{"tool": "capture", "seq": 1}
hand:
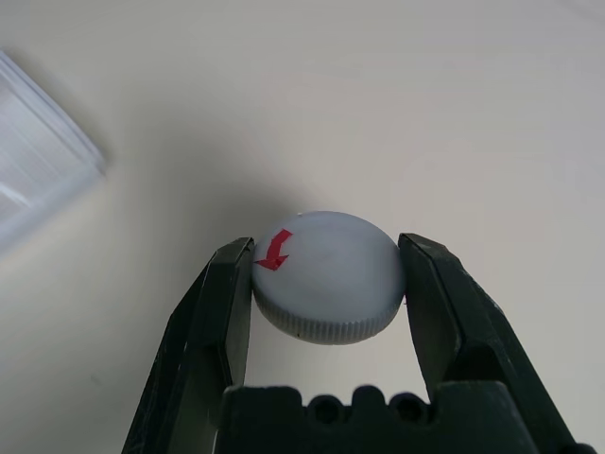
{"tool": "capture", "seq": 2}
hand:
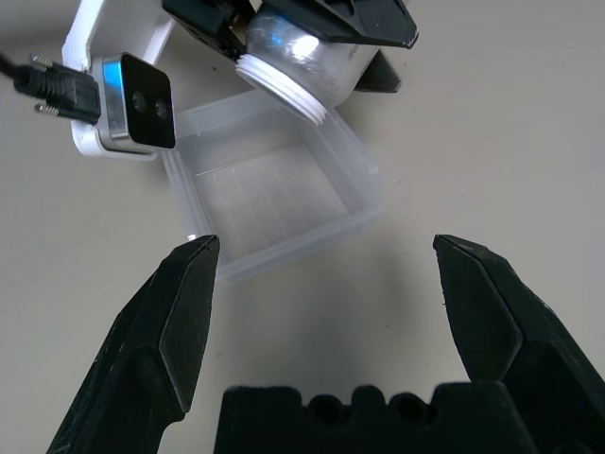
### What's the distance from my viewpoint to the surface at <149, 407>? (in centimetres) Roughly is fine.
about 8 centimeters

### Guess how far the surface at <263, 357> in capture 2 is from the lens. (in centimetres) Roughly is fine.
about 19 centimeters

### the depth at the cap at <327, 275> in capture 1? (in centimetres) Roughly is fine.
about 11 centimeters

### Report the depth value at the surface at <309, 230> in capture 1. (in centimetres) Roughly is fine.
about 13 centimeters

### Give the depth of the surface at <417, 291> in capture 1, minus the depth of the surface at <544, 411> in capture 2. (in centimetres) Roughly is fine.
3 centimeters

